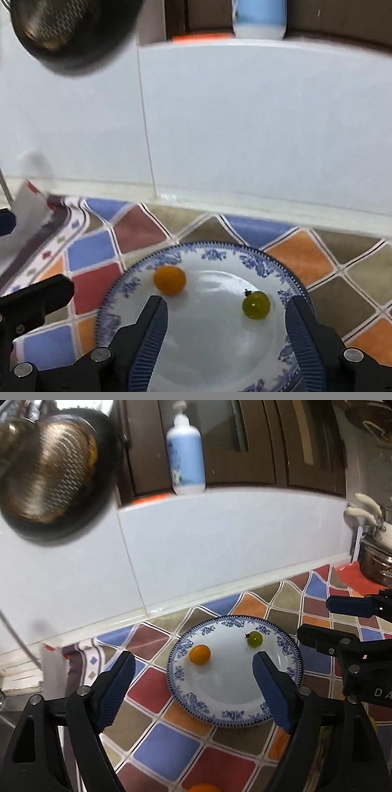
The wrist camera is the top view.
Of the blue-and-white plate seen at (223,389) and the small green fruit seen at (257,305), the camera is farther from the small green fruit.
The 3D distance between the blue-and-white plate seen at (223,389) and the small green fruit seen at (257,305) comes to 8.9 centimetres.
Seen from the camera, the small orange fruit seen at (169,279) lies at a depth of 29.0 centimetres.
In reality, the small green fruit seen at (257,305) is 2.9 centimetres wide.
